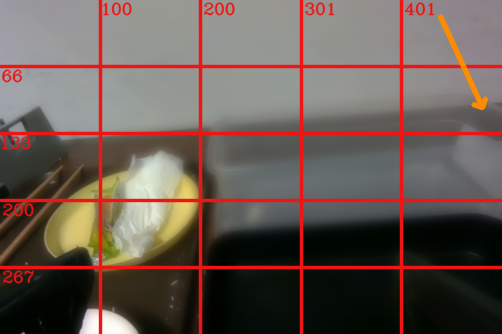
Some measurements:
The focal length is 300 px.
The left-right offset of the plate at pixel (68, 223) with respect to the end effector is 214 millimeters left.
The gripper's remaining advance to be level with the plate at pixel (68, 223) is 240 millimeters.
